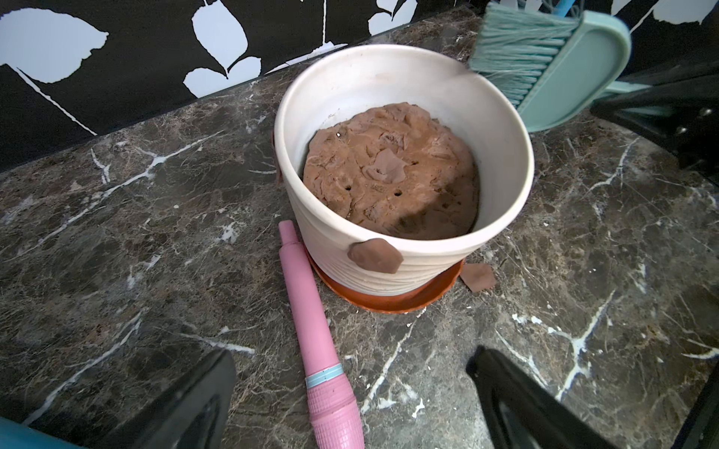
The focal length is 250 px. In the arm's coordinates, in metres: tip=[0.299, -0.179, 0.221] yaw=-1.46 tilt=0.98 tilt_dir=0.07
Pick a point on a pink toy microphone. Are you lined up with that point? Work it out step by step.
Pink toy microphone: pixel (330, 395)
Going straight down, the gripper lands at: (341, 365)
Offset right in the image ≈ -0.010 m
Offset up in the image ≈ -0.022 m
Image right, in the arm's axes = (cos(yaw), sin(yaw)) = (cos(-1.46), sin(-1.46)) = (0.111, -0.994)
Image up, in the arm's axes = (-sin(yaw), cos(yaw)) = (0.994, 0.111)
Move = offset right · image right + offset up · image up = -0.010 · (0.111, -0.994) + (-0.022) · (0.994, 0.111) = (-0.023, 0.007) m
Target = tip + move = (0.299, -0.179) + (-0.023, 0.007) = (0.276, -0.172) m
Length of the move = √((-0.023)² + 0.007²) = 0.024 m
Lined up (within 0.02 m)? 0.024 ≥ 0.02, so no
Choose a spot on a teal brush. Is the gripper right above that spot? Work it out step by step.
Teal brush: pixel (552, 60)
Going straight down, the gripper lands at: (341, 365)
Offset right in the image ≈ 0.160 m
Offset up in the image ≈ 0.199 m
Image right, in the arm's axes = (cos(yaw), sin(yaw)) = (cos(-1.46), sin(-1.46)) = (0.111, -0.994)
Image up, in the arm's axes = (-sin(yaw), cos(yaw)) = (0.994, 0.111)
Move = offset right · image right + offset up · image up = 0.160 · (0.111, -0.994) + 0.199 · (0.994, 0.111) = (0.216, -0.137) m
Target = tip + move = (0.299, -0.179) + (0.216, -0.137) = (0.515, -0.316) m
Length of the move = √(0.216² + (-0.137)²) = 0.256 m
Lined up (within 0.02 m)? 0.256 ≥ 0.02, so no
